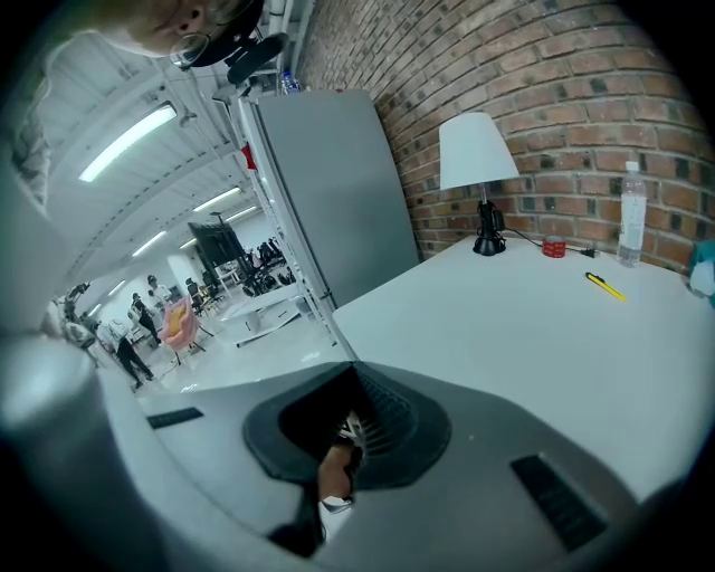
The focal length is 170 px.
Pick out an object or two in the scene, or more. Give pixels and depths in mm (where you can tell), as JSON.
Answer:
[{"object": "clear bottle", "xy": [632, 228]}, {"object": "white lamp", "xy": [479, 167], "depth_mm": 280}]

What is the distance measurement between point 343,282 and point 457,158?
22.17 inches

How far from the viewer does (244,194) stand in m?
3.543

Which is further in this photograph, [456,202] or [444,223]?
[444,223]

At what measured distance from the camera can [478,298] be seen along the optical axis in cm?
27.6

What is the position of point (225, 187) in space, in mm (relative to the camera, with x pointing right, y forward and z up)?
(-3240, 3301, 2294)

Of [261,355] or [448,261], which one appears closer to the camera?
[448,261]

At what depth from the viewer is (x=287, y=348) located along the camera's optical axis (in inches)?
60.63

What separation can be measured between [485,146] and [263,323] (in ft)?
8.184

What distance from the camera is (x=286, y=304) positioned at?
89.15 inches

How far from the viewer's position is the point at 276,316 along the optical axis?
2101mm

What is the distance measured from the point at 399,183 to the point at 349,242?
36.2cm

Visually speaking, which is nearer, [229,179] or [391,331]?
[391,331]

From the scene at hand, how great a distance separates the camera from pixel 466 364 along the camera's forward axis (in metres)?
0.183

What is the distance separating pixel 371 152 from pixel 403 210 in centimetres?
29.1

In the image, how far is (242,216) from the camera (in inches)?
146.83

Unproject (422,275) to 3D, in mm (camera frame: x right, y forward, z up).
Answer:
(182, 433, 9)

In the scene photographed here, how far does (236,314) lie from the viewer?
171.6cm
